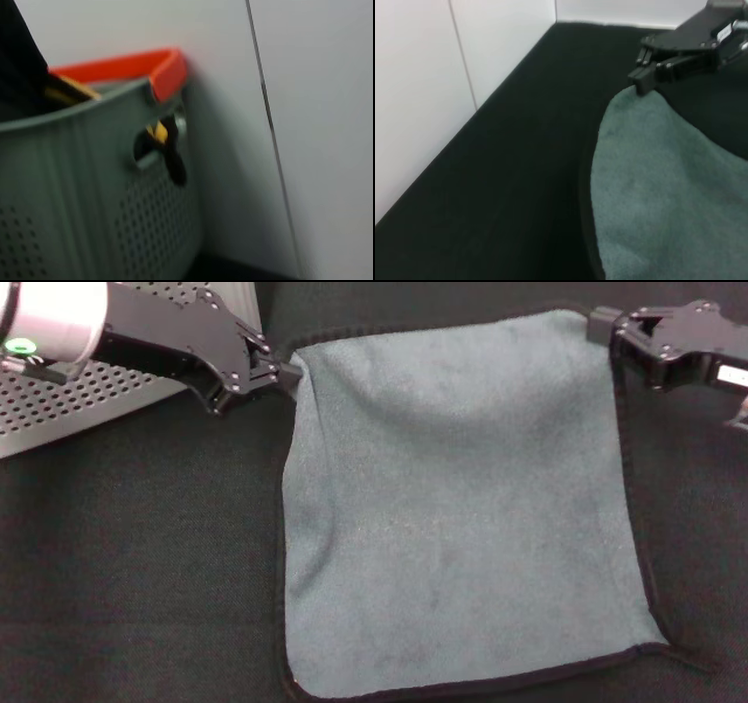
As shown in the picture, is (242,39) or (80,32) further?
(80,32)

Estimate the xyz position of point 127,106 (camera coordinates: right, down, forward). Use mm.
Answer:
(-48, -27, 517)

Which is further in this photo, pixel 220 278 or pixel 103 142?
pixel 220 278

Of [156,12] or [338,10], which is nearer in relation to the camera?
[338,10]

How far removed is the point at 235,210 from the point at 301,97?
16.2cm

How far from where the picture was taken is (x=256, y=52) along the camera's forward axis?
596 millimetres

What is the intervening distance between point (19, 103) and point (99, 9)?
0.24m

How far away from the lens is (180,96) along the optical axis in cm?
64.7

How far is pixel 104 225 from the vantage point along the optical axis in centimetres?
49.9

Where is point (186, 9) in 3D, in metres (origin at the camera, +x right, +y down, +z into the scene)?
(0.000, -0.131, 0.630)

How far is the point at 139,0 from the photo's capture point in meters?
0.66

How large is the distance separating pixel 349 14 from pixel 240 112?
15.5cm

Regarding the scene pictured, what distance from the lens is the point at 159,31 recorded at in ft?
2.17

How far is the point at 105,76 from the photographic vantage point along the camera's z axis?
2.339 ft

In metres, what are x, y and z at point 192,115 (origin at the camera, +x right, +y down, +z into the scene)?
(0.006, -0.026, 0.678)

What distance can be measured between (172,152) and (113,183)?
0.08 m

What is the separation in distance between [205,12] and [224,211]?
22.1 centimetres

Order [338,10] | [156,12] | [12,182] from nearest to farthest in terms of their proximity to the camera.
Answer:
[12,182], [338,10], [156,12]

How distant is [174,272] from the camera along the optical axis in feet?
2.00

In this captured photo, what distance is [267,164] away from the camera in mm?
638

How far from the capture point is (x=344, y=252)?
622mm

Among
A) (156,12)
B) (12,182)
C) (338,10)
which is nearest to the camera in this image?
(12,182)

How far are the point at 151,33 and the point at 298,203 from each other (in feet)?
0.76
